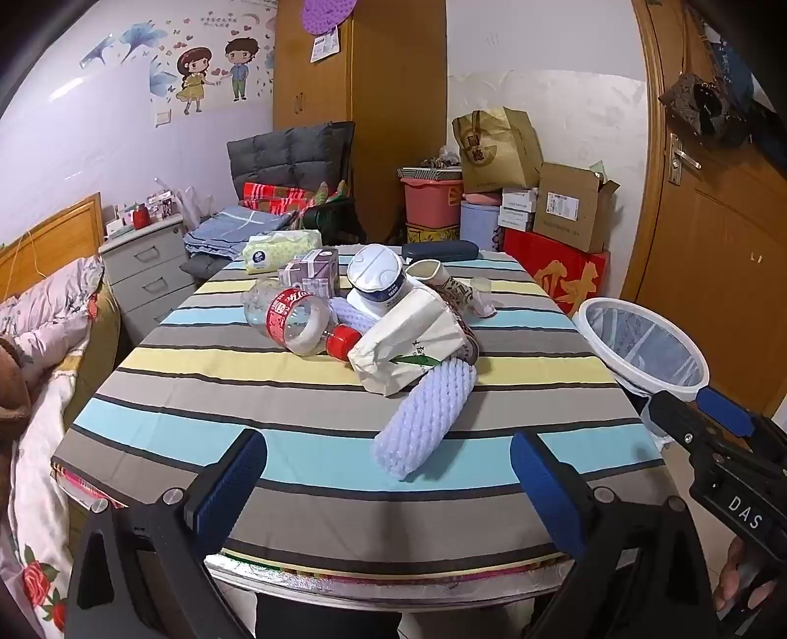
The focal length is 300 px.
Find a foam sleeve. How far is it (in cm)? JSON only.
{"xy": [427, 418], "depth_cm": 18.7}
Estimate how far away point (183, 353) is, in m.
0.290
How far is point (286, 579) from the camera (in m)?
0.120
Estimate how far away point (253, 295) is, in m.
0.292
